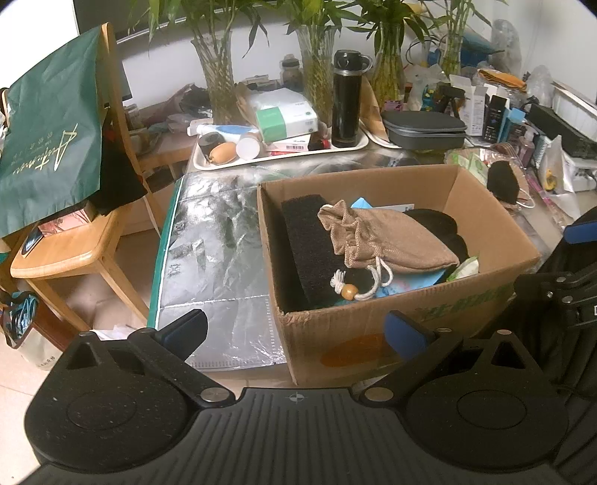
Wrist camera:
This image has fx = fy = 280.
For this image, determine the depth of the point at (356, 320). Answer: 19.2cm
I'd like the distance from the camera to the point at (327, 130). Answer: 64.7cm
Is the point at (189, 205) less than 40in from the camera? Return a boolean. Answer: true
